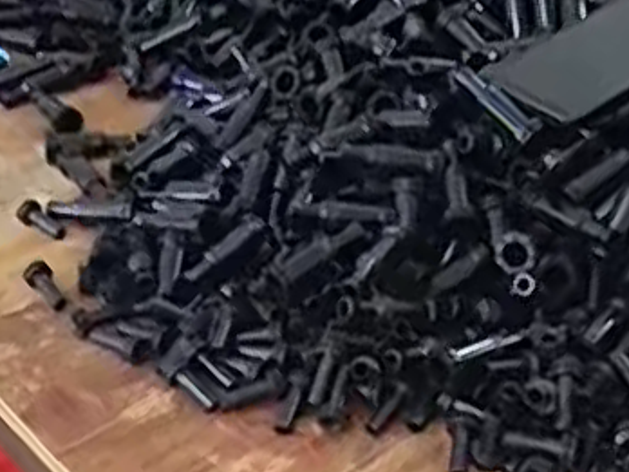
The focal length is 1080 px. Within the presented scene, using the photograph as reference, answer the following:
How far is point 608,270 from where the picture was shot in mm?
631

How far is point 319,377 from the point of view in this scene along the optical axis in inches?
23.57

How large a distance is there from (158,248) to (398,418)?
18.8cm

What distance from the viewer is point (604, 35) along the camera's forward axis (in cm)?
72.8

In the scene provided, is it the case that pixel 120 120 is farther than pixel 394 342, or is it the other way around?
pixel 120 120

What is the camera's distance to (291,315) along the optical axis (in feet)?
2.074

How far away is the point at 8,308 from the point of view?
2.191ft

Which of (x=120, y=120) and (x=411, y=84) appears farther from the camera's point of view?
(x=120, y=120)

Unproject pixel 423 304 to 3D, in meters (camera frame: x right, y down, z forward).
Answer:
(0.063, 0.040, 0.626)

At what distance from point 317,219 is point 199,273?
0.079 metres

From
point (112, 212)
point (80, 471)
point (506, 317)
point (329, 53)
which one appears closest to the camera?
point (80, 471)

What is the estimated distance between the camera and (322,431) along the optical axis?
0.585 metres

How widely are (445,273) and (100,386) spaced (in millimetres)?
215

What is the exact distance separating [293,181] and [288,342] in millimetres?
125

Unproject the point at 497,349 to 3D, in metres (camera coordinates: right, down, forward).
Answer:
(0.100, 0.063, 0.600)

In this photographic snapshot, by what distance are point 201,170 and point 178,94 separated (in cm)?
14.4

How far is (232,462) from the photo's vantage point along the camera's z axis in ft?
1.867

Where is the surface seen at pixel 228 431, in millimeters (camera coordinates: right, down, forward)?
(-47, 107, 587)

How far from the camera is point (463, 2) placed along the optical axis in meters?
0.806

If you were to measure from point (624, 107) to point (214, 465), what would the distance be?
0.330 meters

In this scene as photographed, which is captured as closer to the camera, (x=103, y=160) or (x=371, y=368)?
(x=371, y=368)

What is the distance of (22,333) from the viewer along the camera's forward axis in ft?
2.140

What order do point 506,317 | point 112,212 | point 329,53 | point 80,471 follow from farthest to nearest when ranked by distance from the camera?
point 329,53
point 112,212
point 506,317
point 80,471
